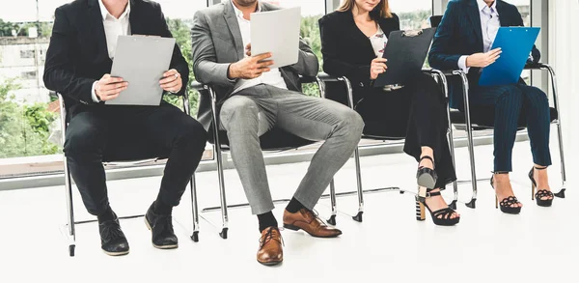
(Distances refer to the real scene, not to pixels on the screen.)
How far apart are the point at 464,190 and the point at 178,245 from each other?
5.47ft

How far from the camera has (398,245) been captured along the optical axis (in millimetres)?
2664

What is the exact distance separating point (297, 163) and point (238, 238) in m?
2.09

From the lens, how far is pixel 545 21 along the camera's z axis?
5453mm

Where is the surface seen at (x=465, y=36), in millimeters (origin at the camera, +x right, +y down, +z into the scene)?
(854, -510, 3334)

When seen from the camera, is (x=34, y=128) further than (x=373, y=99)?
Yes

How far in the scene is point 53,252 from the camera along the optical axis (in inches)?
108

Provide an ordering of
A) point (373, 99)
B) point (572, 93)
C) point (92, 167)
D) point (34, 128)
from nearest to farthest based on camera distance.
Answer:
1. point (92, 167)
2. point (373, 99)
3. point (34, 128)
4. point (572, 93)

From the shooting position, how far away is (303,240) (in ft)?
9.09

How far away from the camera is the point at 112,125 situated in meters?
2.61

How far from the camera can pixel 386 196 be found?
361 cm

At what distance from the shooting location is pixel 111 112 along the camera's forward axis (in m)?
2.66

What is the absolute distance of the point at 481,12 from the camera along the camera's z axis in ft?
11.1

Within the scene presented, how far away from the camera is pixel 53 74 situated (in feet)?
8.55

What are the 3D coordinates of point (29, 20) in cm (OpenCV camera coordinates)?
(-159, -74, 421)

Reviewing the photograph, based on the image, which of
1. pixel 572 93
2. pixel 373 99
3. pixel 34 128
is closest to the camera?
pixel 373 99

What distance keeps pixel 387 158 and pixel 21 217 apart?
259 centimetres

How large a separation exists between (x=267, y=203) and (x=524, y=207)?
1.37m

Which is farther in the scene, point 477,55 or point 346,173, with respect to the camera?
point 346,173

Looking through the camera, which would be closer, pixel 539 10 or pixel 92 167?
pixel 92 167

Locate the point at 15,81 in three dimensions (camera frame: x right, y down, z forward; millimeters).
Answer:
(-1682, -368, 4230)

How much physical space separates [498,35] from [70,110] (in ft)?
6.09

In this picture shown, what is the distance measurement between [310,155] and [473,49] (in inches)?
73.8
